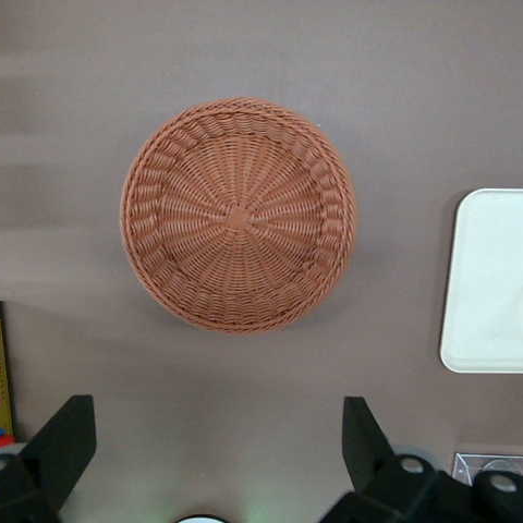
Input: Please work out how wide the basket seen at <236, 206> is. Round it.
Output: 29 centimetres.
